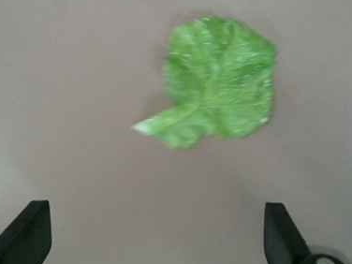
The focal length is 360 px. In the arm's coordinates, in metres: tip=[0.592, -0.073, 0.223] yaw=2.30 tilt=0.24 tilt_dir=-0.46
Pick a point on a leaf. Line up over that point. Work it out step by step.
Leaf: pixel (216, 82)
Where the gripper would land: (216, 108)
Offset right in the picture ≈ 0.000 m
Offset up in the picture ≈ 0.028 m
Picture right, in the arm's axes = (cos(yaw), sin(yaw)) = (cos(2.30), sin(2.30)) = (-0.666, 0.746)
Picture up, in the arm's axes = (-sin(yaw), cos(yaw)) = (-0.746, -0.666)
Move = offset right · picture right + offset up · picture up = 0.000 · (-0.666, 0.746) + 0.028 · (-0.746, -0.666) = (-0.021, -0.019) m
New position = tip + move = (0.592, -0.073) + (-0.021, -0.019) = (0.571, -0.092) m
Length of the move = √((-0.021)² + (-0.019)²) = 0.028 m
Lined up to begin with (within 0.02 m)? 0.028 ≥ 0.02, so no
